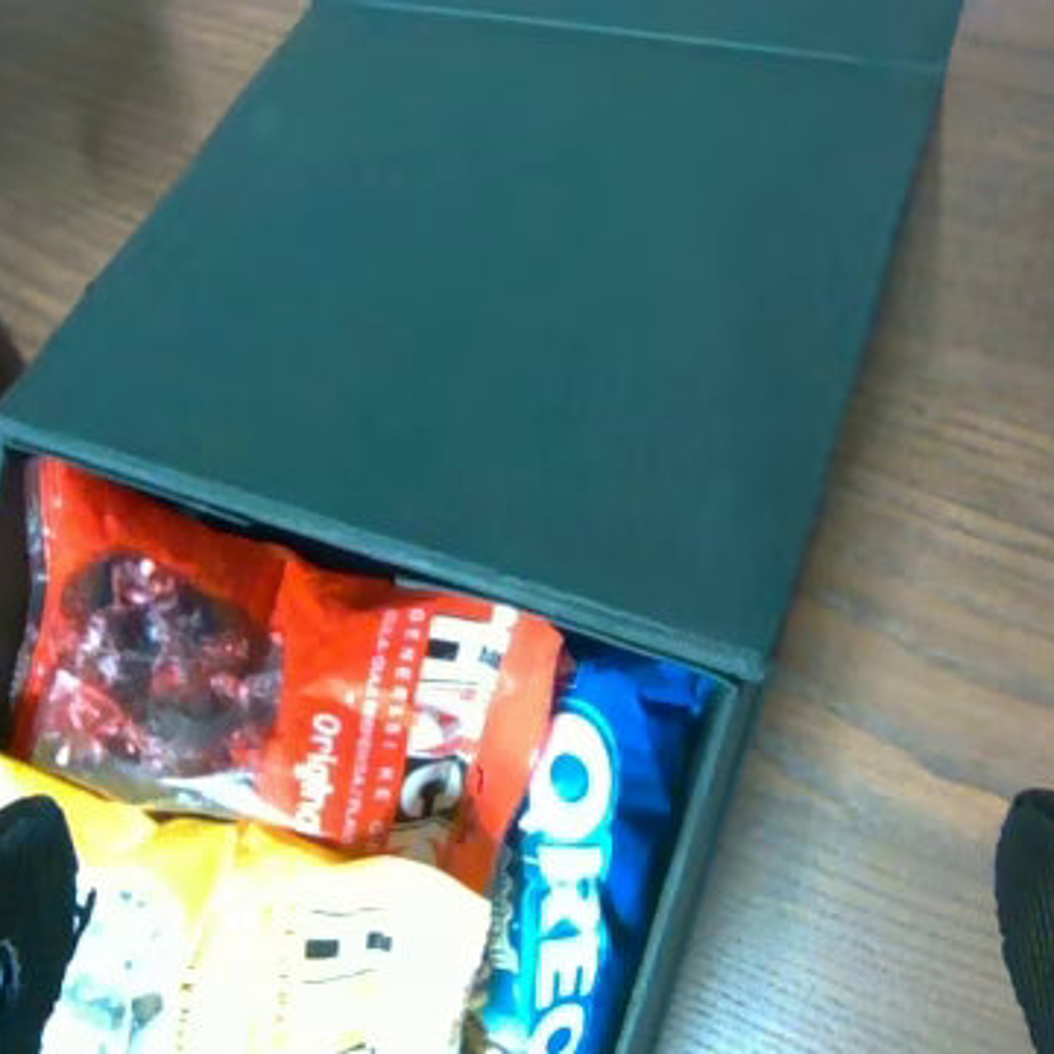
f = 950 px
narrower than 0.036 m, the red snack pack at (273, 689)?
no
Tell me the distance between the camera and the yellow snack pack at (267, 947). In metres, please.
0.217 m
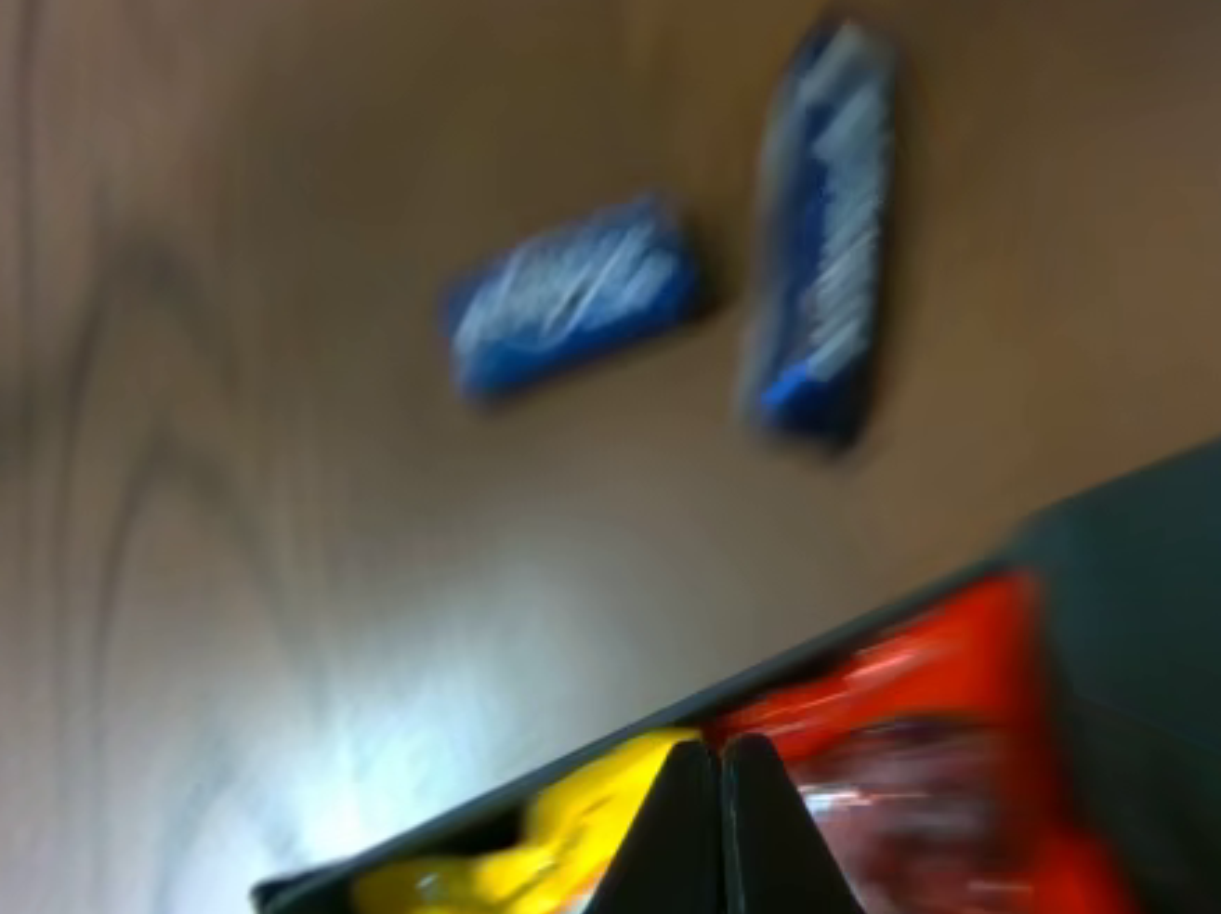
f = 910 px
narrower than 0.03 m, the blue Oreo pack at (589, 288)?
no
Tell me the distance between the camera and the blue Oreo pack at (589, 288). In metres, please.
0.282 m
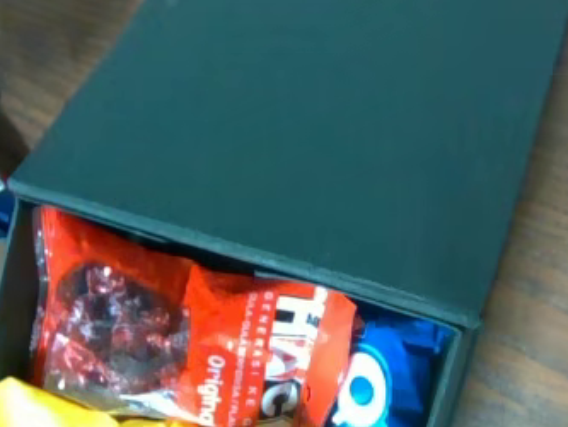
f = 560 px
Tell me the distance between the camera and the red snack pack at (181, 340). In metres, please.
0.238 m
